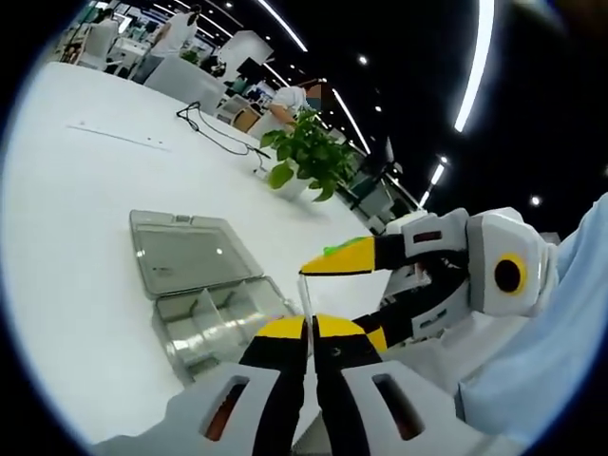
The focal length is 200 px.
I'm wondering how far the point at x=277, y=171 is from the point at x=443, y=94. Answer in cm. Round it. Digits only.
336
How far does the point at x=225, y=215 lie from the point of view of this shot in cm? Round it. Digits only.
37
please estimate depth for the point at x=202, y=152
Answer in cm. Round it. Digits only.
49
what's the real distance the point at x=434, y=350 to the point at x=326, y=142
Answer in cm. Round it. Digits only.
62
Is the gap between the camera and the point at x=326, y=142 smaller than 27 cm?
no
